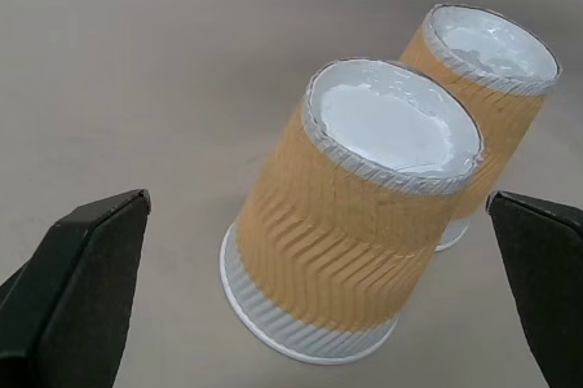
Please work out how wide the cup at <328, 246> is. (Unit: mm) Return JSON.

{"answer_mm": 56}

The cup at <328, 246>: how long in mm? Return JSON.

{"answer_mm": 102}

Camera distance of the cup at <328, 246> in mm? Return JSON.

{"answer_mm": 142}

